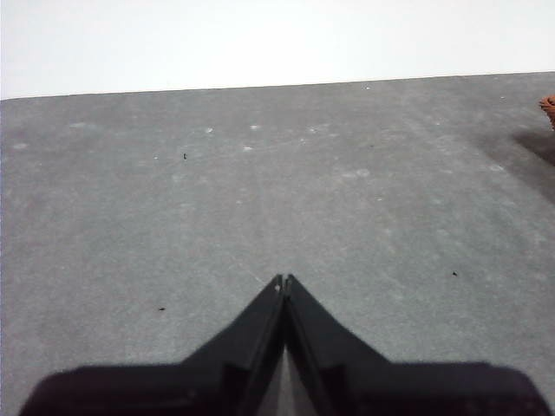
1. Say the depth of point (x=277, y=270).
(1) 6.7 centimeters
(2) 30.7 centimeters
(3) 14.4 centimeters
2
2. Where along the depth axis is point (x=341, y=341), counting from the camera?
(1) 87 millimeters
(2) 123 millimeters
1
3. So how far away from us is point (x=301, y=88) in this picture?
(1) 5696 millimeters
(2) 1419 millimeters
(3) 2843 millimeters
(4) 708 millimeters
4
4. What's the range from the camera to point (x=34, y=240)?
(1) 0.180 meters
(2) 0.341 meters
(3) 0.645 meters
2
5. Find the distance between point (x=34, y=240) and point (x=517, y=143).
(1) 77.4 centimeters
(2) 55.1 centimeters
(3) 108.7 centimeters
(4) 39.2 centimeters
2
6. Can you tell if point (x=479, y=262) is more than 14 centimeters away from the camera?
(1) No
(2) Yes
2
